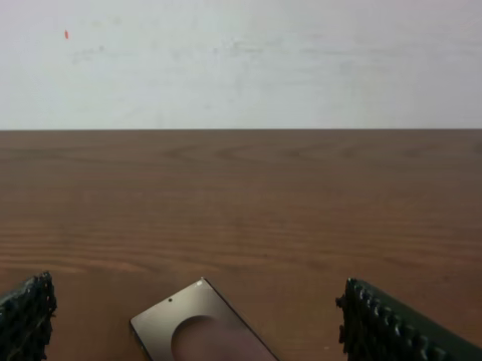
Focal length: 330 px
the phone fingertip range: 18 cm
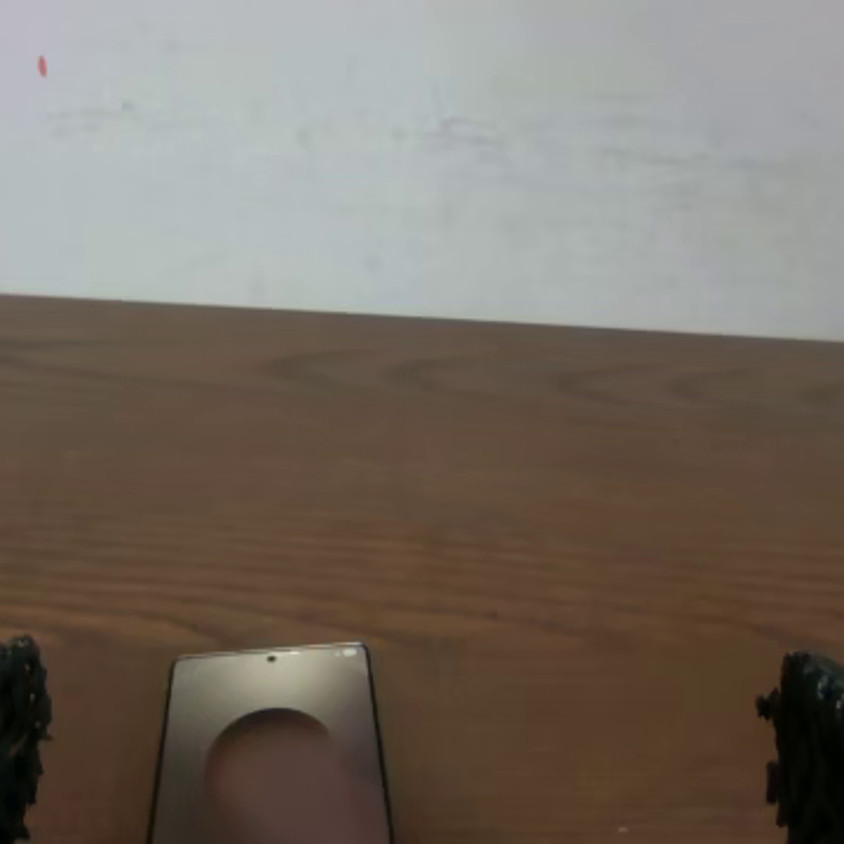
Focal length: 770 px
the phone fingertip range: 20 cm
